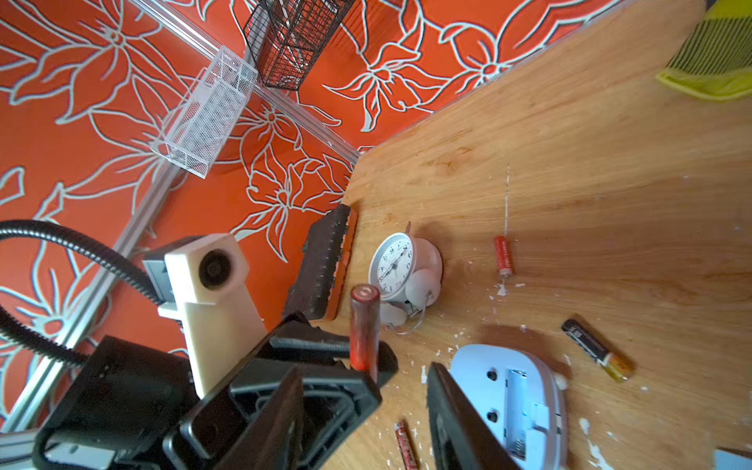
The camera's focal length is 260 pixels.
Is 300 millimeters more than the distance from the fingertips to the blue alarm near (509, 390)? (yes/no)
yes
What's the spacing between the jaw tips and the white clock near (395, 261) in millimetres?
310 millimeters
